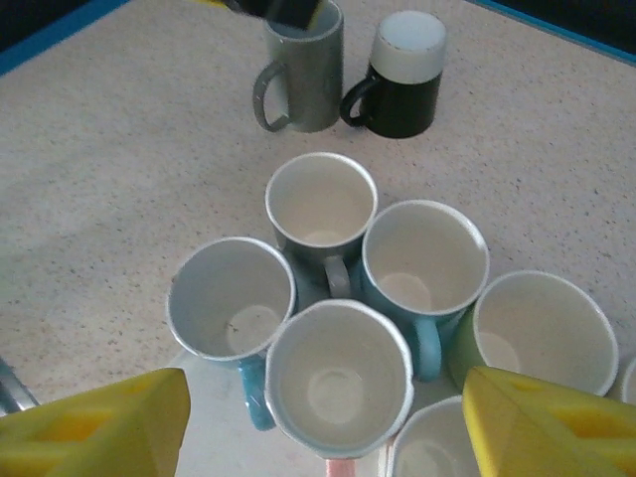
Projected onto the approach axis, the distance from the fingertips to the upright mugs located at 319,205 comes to 0.233 m.
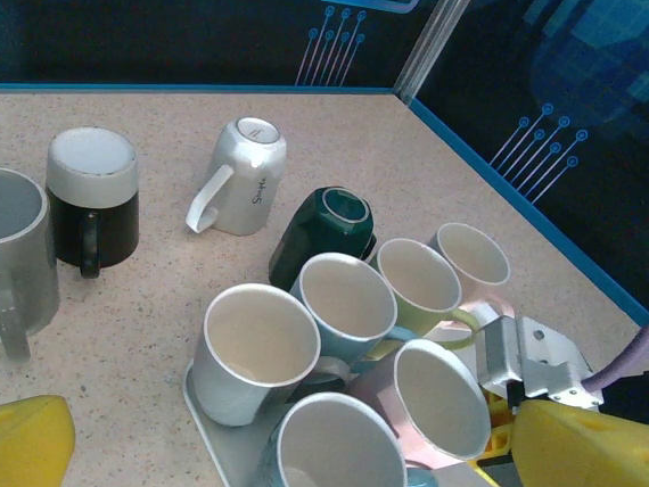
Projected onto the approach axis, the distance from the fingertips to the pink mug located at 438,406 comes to 0.174 m.
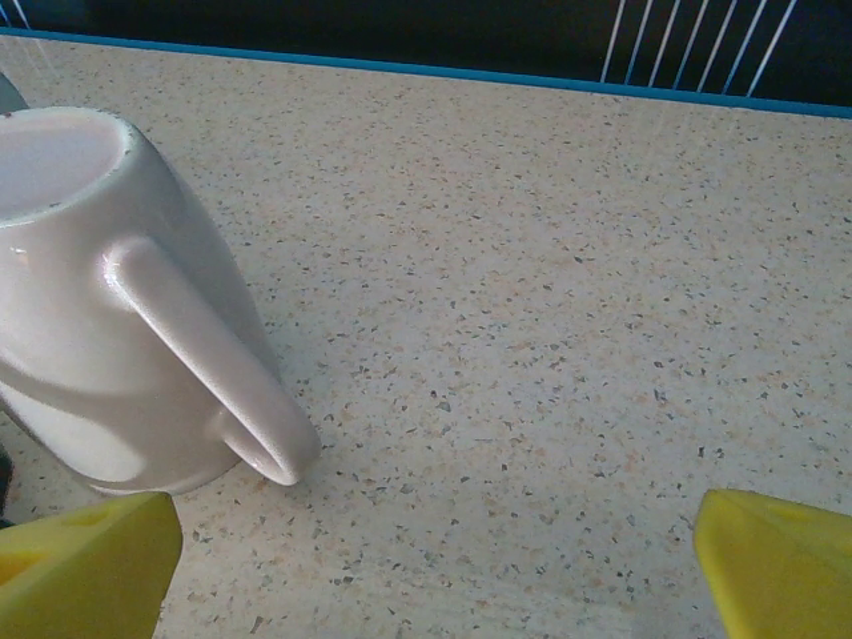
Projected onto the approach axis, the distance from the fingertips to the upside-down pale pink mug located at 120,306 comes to 0.042 m.
